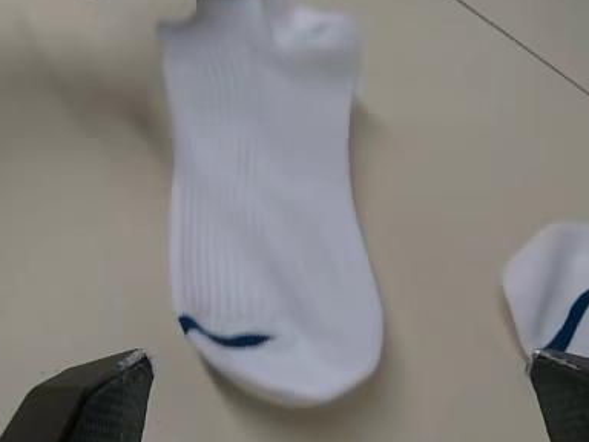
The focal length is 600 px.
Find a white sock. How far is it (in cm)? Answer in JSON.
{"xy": [275, 293], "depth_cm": 21.8}
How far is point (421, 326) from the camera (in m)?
0.219
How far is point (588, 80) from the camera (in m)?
0.341
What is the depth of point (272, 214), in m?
0.244
